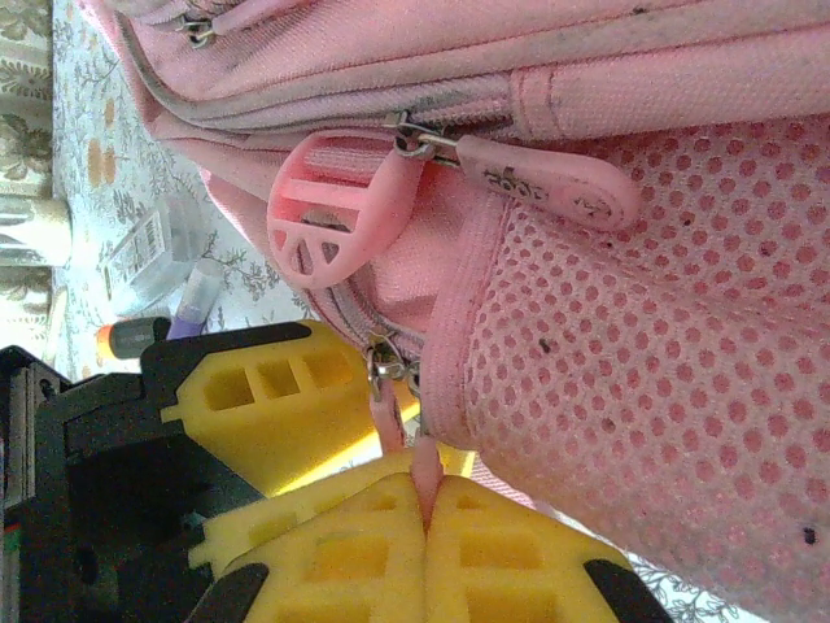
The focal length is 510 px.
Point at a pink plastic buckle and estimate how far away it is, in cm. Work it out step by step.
Pixel: (332, 221)
Endpoints: (318, 288), (359, 131)
Apparent size = sqrt((359 - 318)^2 + (288 - 131)^2) = 162 px
Real size ≈ 3.1 cm
Distance from the camera = focal length * real size / apparent size = 510 * 3.1 / 162 = 9.8 cm
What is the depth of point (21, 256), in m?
0.464
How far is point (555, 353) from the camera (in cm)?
7.2
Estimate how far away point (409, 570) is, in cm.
6.2
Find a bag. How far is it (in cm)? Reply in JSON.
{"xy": [598, 292], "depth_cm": 7.2}
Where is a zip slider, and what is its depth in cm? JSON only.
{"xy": [584, 188], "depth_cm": 6.7}
